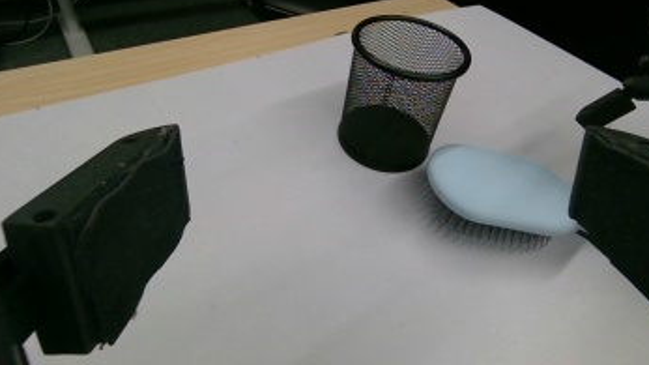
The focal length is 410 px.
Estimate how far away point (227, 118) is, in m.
0.356
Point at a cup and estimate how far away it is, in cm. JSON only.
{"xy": [412, 58], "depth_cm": 34.3}
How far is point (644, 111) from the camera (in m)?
0.483
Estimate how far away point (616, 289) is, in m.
0.290
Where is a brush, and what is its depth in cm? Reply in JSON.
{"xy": [500, 204], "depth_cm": 27.2}
